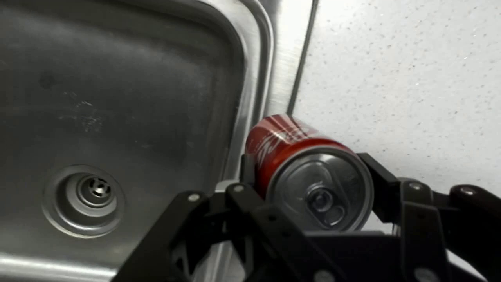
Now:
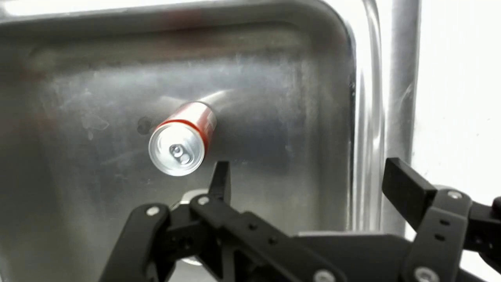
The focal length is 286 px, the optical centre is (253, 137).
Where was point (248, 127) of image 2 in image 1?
[155, 113]
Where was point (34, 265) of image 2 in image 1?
out of view
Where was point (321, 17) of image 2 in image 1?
[227, 32]
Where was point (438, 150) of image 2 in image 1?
hidden
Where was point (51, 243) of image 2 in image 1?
out of view
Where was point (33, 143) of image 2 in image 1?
out of view
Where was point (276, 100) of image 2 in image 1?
[188, 95]
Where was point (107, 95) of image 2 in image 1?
[13, 37]
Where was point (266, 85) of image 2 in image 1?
[182, 79]
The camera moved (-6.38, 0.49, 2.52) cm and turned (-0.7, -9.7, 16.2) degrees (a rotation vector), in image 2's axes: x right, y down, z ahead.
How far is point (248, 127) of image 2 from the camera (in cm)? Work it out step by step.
Same point in image 1: (155, 113)
Lens distortion: small
With the camera's turn undone = (155, 113) rotated by (0.7, 9.7, -16.2) degrees = (203, 131)
Parallax in x = 203 - 248 = -45 px
Pixels from centre = 203 - 253 = -50 px
Depth = (focal length · move right - pixels from centre · move ahead) / parallax = (286 · (-6.38) - (-50) · 2.52) / (-45) = (-1824.68 - (-126)) / (-45) = -1698.68 / (-45) = 37.7 cm
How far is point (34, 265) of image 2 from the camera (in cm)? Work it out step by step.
Same point in image 1: out of view, so can't triangulate
Estimated depth ≈ 34.4 cm
